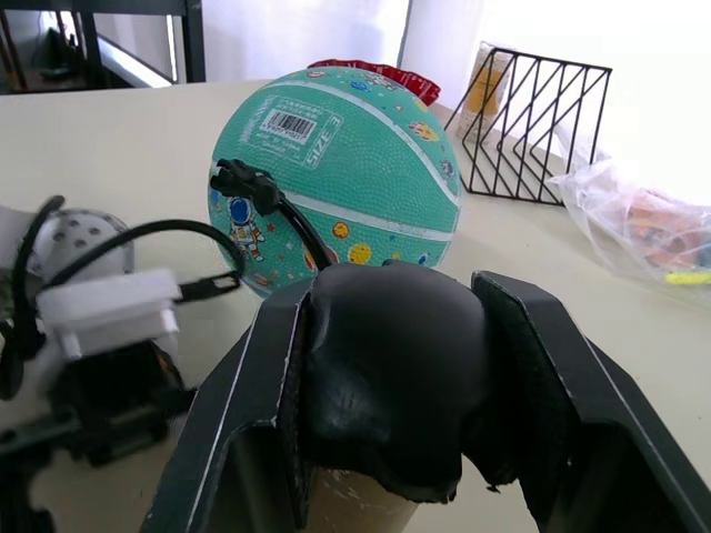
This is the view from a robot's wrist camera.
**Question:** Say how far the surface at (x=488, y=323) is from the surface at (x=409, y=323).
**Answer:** 1.5 centimeters

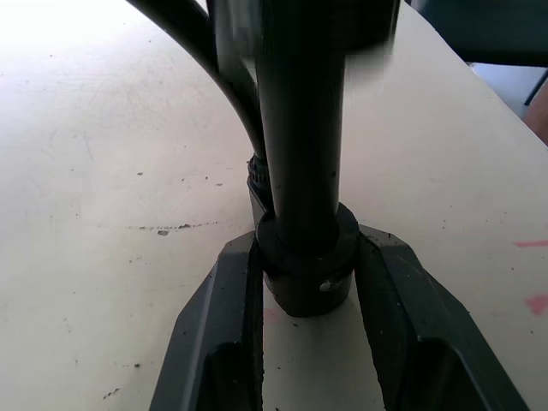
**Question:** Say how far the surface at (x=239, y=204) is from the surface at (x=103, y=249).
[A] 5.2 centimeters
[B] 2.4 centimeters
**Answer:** A

